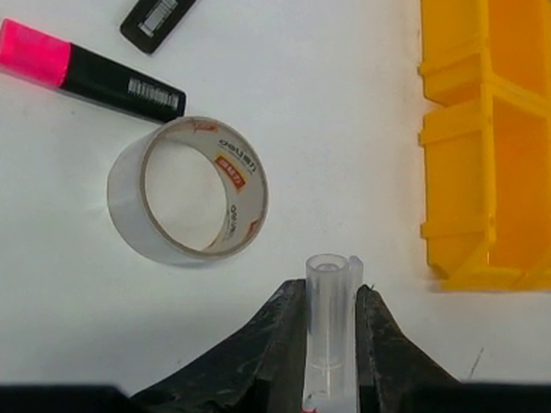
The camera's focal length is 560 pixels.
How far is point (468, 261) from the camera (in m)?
0.480
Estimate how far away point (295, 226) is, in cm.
41.7
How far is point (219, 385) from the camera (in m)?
0.080
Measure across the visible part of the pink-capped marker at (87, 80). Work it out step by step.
Actual span ≈ 2.6 cm
Edge pixels: (81, 97), (98, 55)
Apparent span = √((98 − 81)² + (97 − 55)²) = 45 px
